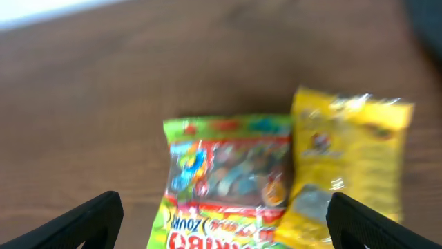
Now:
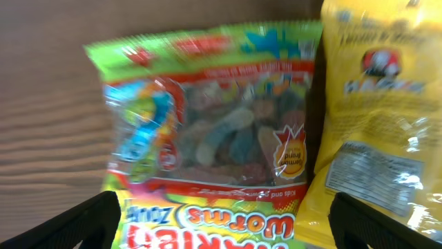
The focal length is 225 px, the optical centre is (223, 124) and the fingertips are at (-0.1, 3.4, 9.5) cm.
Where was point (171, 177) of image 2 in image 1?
[203, 200]
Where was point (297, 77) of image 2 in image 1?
[278, 146]
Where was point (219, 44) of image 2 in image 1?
[235, 125]
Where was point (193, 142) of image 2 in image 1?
[217, 180]
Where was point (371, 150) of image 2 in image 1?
[317, 189]
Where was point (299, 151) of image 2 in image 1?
[279, 189]
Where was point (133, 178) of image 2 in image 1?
[178, 200]
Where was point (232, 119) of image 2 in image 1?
[240, 167]
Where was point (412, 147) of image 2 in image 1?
[337, 187]
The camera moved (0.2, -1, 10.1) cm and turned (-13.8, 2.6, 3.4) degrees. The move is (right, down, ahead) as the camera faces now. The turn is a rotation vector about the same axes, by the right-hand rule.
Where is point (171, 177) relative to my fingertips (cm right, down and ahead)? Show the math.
Match in image 1: (203, 200)
Lens distortion: small
Without the rotation = (203, 200) rotated by (13.8, -2.6, -3.4) degrees = (197, 145)
Shift in y = 145 - 177 = -32 px
Pixels from centre = 145 - 124 = 21 px
Depth = (focal length · move down - pixels from centre · move ahead) / shift = (225 · (-1) - 21 · 10.1) / (-32) = (-225 - 212.1) / (-32) = -437.1 / (-32) = 13.7 cm
Right of the camera = (x - centre x) · depth / focal length = (171 - 223) · 13.7 / 225 = -3.2 cm
Down from the camera = (y - centre y) · depth / focal length = (177 - 124) · 13.7 / 225 = 3.2 cm
Offset = (right, down, depth) - fingertips = (-3.2, 3.2, 13.7) - (-0.1, 3.4, 9.5) = (-3.1, -0.2, 4.2) cm
Between the fingers? no
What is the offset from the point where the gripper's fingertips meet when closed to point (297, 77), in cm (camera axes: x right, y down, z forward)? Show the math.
Match in image 1: (278, 146)
Lens distortion: small
Without the rotation = (278, 146) rotated by (13.8, -2.6, -3.4) degrees = (267, 89)
Shift in x = 267 - 297 = -30 px
Pixels from centre = 267 - 223 = 44 px
Depth = (focal length · move right - pixels from centre · move ahead) / shift = (225 · 0.2 - 44 · 10.1) / (-30) = (45 - 444.4) / (-30) = -399.4 / (-30) = 13.3 cm
Right of the camera = (x - centre x) · depth / focal length = (297 - 223) · 13.3 / 225 = 4.4 cm
Down from the camera = (y - centre y) · depth / focal length = (77 - 124) · 13.3 / 225 = -2.8 cm
Offset = (right, down, depth) - fingertips = (4.4, -2.8, 13.3) - (-0.1, 3.4, 9.5) = (4.5, -6.2, 3.8) cm
Between the fingers? no
